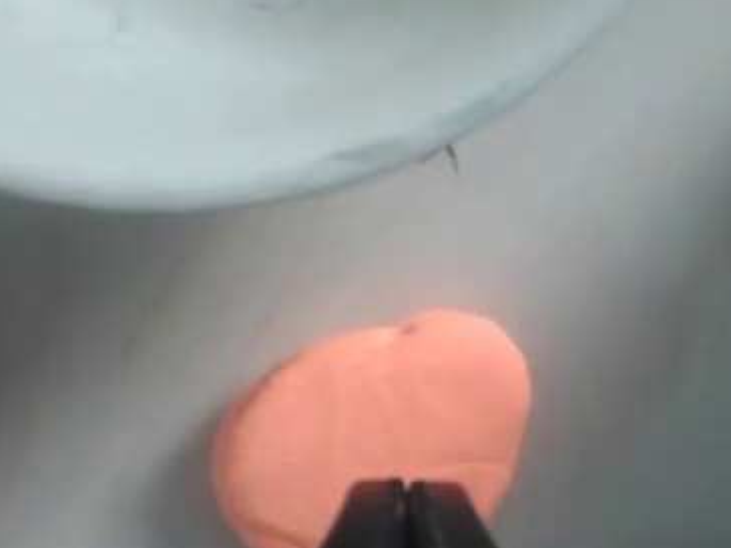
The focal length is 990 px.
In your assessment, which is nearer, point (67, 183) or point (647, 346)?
point (67, 183)

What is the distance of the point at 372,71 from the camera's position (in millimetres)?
115

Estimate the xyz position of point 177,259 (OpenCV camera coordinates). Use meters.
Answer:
(-0.030, -0.002, 0.159)

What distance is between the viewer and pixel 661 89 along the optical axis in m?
0.158

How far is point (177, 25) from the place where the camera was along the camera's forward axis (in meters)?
0.138

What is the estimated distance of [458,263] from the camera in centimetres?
16.2

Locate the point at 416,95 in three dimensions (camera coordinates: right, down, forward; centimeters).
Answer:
(0.5, -1.9, 10.6)

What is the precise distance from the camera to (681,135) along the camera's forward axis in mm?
160

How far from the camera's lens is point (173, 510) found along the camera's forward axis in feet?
0.547

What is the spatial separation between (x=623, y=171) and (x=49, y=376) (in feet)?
0.323

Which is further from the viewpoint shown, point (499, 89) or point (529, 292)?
point (529, 292)

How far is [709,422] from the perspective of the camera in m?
0.170

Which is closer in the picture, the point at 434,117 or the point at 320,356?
the point at 434,117

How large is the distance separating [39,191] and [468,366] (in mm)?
73

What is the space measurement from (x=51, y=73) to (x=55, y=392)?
6.3 cm

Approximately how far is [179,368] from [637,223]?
0.259ft

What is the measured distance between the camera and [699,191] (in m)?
0.162

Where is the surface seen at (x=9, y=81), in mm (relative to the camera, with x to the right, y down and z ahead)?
(-39, -21, 111)

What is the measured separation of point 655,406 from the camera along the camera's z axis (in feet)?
0.554

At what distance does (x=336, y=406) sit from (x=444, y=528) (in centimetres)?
4.9

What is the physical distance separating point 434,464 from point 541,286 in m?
0.035
